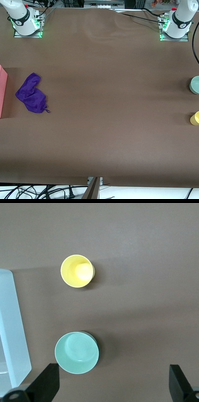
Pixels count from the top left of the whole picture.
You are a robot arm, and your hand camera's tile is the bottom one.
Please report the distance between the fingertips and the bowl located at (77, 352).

0.417 m

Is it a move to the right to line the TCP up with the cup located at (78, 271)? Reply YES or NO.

NO

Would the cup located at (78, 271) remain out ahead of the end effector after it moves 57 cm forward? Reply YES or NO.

NO

